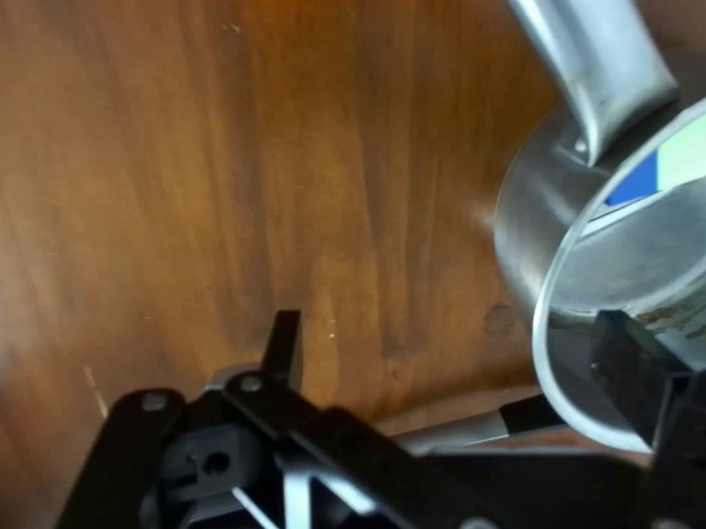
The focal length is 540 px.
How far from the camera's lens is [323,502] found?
0.099 m

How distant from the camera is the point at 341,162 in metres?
0.228

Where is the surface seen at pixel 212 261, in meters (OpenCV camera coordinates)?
(-0.064, -0.001, 0.244)

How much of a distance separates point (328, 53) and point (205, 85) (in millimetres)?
49

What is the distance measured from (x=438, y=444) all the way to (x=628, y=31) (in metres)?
0.233

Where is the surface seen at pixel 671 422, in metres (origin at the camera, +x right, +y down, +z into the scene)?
(0.056, 0.028, 0.095)

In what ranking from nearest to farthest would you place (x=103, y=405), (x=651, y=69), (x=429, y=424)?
(x=651, y=69) → (x=103, y=405) → (x=429, y=424)

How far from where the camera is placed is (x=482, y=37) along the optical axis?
211mm

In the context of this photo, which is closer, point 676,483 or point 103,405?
point 676,483

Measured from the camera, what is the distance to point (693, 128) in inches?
7.33

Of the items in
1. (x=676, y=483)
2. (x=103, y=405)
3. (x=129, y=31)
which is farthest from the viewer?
(x=103, y=405)

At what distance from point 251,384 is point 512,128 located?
0.555ft

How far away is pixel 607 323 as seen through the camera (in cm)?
15.2

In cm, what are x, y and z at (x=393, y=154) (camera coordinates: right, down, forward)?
(1.7, -4.7, 23.0)

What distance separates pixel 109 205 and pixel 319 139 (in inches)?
3.62

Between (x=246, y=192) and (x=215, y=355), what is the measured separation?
0.090m

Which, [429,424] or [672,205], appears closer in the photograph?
[672,205]

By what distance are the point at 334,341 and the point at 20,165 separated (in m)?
0.159

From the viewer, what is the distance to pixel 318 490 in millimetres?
95

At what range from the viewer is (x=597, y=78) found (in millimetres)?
135

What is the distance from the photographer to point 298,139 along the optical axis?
221 millimetres

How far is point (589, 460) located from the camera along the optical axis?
94 mm

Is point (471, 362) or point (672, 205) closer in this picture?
point (672, 205)
